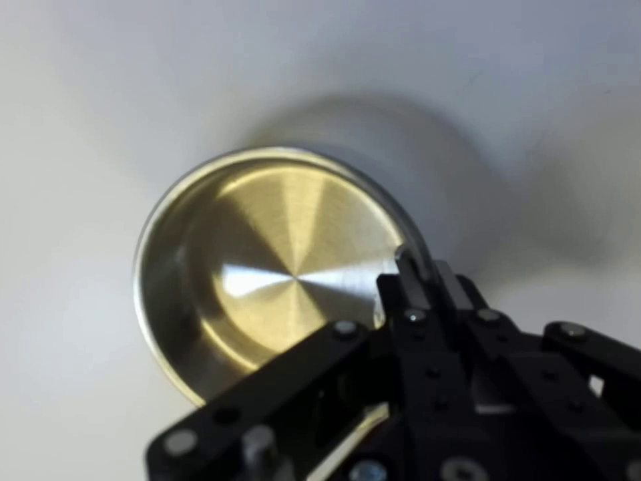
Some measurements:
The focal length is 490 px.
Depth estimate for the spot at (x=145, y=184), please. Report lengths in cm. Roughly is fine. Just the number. 18
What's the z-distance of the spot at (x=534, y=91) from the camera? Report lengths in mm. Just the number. 153
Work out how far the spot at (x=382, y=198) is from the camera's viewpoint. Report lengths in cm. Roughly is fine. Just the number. 16
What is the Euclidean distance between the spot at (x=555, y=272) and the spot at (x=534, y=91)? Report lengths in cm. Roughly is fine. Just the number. 6
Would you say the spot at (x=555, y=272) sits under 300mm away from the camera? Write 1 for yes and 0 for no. 1
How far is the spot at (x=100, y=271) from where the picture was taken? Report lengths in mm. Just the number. 197
